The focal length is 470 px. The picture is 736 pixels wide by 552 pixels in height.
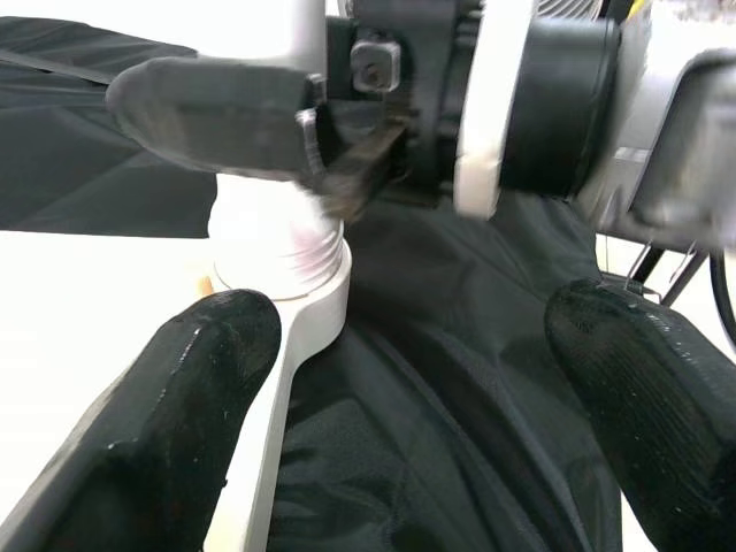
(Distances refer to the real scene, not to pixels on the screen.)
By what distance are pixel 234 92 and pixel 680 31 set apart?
0.09 m

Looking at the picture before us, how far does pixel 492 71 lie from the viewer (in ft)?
0.32

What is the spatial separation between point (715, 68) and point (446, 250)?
0.681ft

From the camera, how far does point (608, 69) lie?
9.2 centimetres

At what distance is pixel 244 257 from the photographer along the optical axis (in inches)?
7.50

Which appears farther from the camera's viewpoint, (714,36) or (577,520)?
(577,520)

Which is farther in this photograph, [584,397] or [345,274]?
[345,274]

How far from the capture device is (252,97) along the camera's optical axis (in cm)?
9.5

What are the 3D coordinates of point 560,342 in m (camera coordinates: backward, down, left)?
(-0.093, 0.013, -0.038)

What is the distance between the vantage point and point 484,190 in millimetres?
106

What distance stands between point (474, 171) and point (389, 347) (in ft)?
0.45

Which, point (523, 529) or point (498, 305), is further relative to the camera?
point (498, 305)

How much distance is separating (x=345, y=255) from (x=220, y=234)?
2.24 inches

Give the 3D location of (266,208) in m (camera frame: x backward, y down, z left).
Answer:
(-0.174, -0.026, 0.041)

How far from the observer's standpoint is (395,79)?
104mm

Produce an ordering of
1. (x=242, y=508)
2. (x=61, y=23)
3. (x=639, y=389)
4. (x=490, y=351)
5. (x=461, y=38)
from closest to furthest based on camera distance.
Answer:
(x=639, y=389), (x=461, y=38), (x=242, y=508), (x=490, y=351), (x=61, y=23)

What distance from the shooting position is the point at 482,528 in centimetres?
17.1

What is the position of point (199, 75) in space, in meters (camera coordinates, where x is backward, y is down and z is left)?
(-0.098, -0.043, 0.038)

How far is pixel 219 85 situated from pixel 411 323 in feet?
0.54

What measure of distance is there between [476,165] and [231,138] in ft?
0.18

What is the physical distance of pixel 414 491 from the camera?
0.587 ft

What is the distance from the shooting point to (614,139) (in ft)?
0.31

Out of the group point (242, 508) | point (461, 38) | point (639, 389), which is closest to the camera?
point (639, 389)
